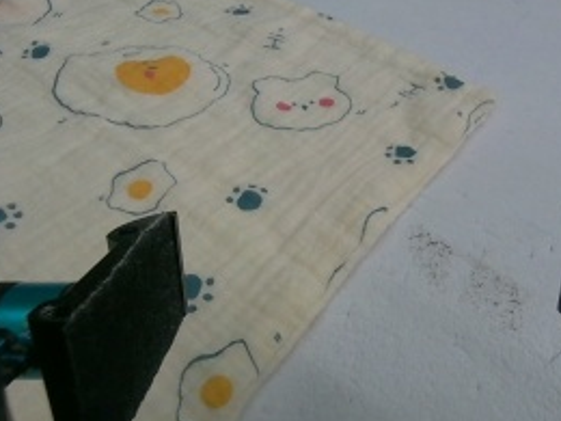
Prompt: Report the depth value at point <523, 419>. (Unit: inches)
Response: 5.4

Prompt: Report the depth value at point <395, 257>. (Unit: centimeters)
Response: 17.8

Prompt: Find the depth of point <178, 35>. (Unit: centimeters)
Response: 28.5

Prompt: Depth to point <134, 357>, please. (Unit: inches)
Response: 3.2

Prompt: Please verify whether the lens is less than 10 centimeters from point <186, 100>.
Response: Nope

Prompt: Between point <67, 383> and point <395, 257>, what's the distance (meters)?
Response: 0.134

